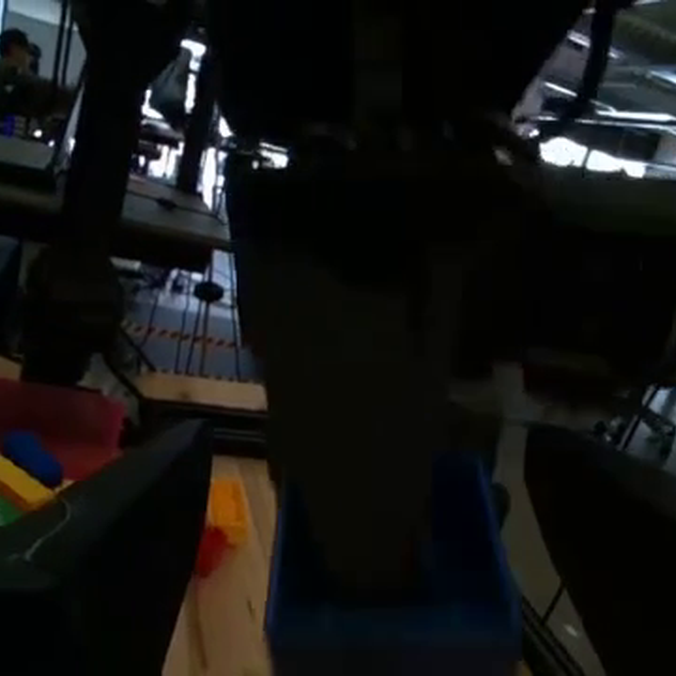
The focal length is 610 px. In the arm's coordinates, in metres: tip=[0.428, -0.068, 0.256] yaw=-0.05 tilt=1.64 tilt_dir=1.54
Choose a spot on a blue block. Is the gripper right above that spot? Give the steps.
Blue block: at (466, 551)
Where the gripper would land: (375, 443)
Offset right in the image ≈ 0.015 m
Offset up in the image ≈ -0.020 m
Image right, in the arm's axes = (cos(yaw), sin(yaw)) = (cos(-0.05), sin(-0.05)) = (0.999, -0.050)
Image up, in the arm's axes = (-sin(yaw), cos(yaw)) = (0.050, 0.999)
Move = offset right × image right + offset up × image up = 0.015 × (0.999, -0.050) + (-0.020) × (0.050, 0.999) = (0.014, -0.021) m
New position = tip + move = (0.428, -0.068) + (0.014, -0.021) = (0.442, -0.089) m
Length of the move = √(0.014² + (-0.021)²) = 0.025 m
Lined up (within 0.02 m)? 0.025 ≥ 0.02, so no
